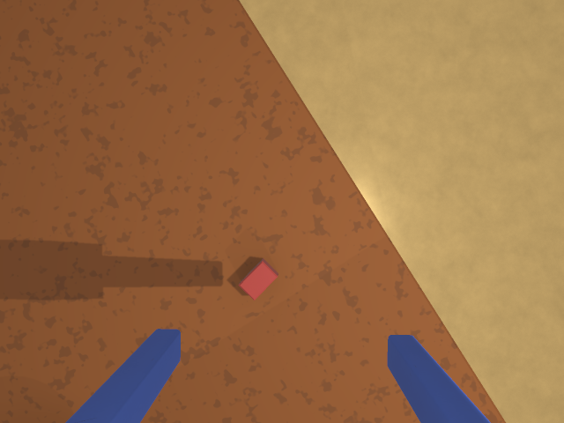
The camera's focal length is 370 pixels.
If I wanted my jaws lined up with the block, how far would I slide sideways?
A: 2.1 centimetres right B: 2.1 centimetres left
B
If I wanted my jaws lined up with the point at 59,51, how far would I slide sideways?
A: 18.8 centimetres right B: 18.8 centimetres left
B
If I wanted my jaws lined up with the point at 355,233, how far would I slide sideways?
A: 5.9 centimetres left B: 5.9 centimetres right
B
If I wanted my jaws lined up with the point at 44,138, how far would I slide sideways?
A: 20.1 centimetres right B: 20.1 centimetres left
B
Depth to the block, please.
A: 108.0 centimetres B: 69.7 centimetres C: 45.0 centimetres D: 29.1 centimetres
D
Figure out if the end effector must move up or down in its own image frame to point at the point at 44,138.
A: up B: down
A
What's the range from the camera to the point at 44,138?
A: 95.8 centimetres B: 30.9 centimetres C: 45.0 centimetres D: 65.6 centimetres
B
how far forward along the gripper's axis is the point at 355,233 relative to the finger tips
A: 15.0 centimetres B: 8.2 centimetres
A
